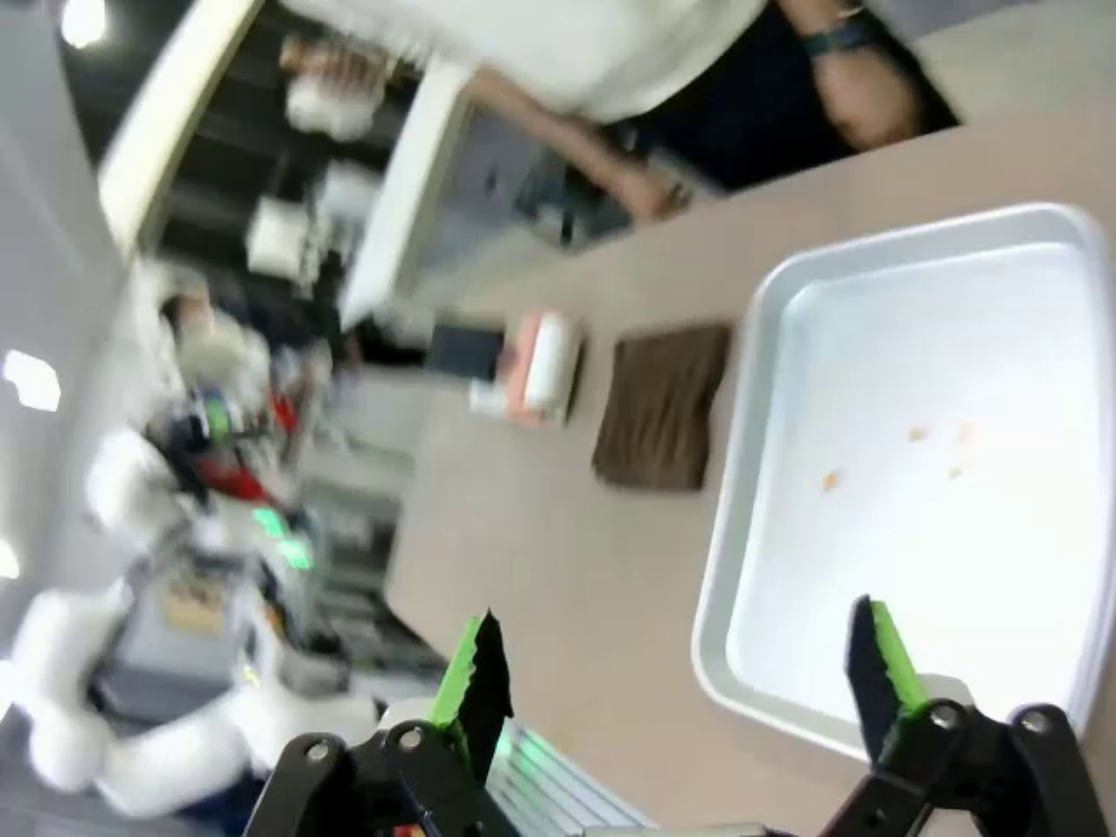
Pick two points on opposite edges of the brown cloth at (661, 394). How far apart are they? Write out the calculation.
Actual size ≈ 15.2 cm
Endpoints: (644, 487), (674, 331)
Apparent size = sqrt((674 - 644)^2 + (487 - 331)^2) = 159 px
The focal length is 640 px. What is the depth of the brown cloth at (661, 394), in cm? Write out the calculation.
Distance = focal length * actual size / apparent size = 640 * 15.2 / 159 = 61.2 cm
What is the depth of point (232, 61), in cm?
483.8
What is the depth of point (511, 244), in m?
2.801
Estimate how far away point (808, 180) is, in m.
0.499
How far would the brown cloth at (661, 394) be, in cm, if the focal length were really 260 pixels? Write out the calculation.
Distance = focal length * actual size / apparent size = 260 * 15.2 / 159 = 24.9 cm
